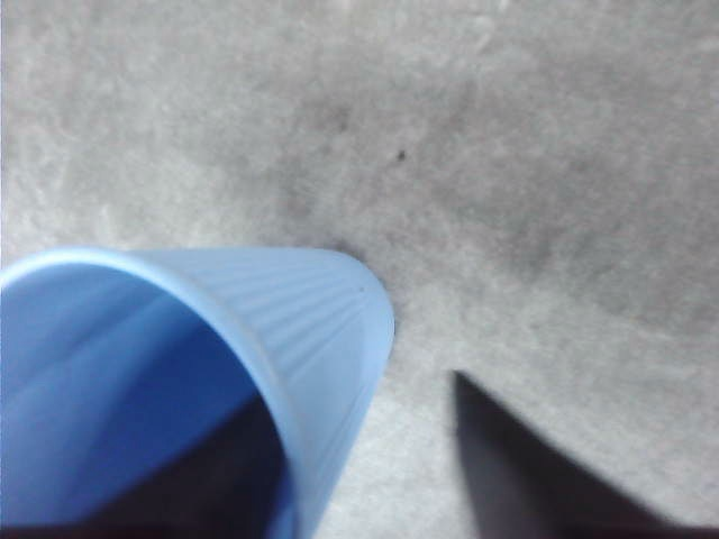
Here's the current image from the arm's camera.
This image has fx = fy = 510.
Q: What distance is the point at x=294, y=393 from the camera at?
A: 8.6 cm.
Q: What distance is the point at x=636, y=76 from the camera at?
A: 15.3 cm.
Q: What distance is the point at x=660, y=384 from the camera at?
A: 16.4 cm.
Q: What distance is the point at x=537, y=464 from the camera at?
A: 8.3 cm.
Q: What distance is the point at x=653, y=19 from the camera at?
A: 14.9 cm.
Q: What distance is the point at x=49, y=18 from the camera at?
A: 21.3 cm.
